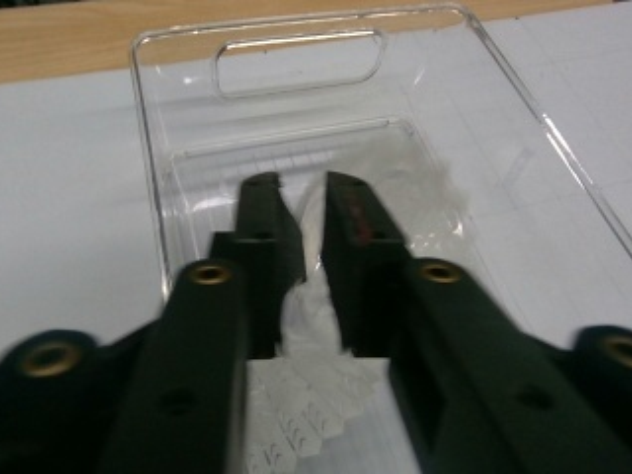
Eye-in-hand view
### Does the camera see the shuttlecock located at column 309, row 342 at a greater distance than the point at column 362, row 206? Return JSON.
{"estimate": true}

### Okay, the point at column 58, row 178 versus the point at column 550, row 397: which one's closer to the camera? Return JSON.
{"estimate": "point at column 550, row 397"}

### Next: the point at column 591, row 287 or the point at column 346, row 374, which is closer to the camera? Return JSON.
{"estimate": "point at column 346, row 374"}

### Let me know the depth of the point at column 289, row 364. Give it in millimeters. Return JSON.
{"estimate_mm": 185}

